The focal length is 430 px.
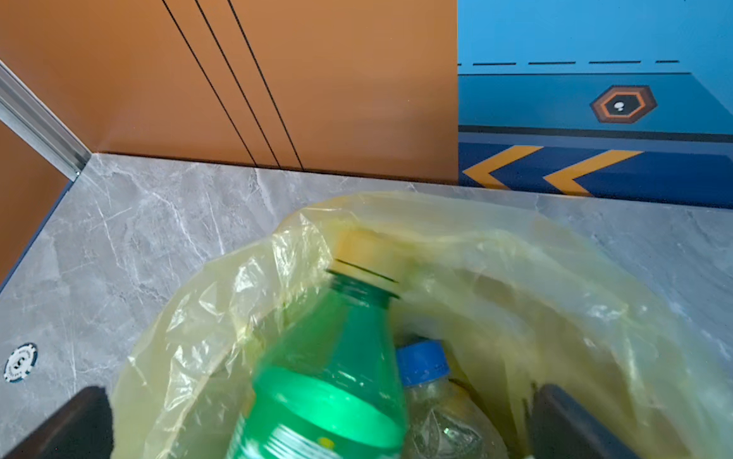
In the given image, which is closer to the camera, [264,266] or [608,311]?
[608,311]

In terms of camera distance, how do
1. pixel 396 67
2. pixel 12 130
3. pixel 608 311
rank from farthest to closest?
1. pixel 12 130
2. pixel 396 67
3. pixel 608 311

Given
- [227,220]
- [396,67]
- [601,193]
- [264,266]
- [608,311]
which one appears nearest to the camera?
[608,311]

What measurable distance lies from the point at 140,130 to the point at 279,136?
0.738ft

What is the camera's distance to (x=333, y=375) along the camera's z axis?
157mm

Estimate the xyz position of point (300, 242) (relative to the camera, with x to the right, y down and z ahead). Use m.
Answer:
(-0.030, 0.004, 0.186)

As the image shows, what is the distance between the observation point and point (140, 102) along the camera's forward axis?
51.8cm

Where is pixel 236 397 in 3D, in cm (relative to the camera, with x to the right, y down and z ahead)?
(-5.8, 6.8, 19.4)

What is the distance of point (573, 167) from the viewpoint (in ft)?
1.51

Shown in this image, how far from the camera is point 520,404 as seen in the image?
199mm

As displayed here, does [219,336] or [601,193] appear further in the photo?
[601,193]

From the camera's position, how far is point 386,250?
0.18m

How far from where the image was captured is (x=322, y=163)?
0.55m

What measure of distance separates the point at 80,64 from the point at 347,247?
19.90 inches

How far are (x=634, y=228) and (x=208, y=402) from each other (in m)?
0.42

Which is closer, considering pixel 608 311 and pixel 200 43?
pixel 608 311

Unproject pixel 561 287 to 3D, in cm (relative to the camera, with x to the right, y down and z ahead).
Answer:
(7.1, 1.8, 17.2)

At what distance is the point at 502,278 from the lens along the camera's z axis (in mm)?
181

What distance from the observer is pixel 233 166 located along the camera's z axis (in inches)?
22.58

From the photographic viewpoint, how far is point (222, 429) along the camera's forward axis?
0.19 metres

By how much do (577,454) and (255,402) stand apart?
0.11 metres

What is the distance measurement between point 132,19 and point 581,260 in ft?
1.48

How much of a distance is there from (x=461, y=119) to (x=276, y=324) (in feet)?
1.01
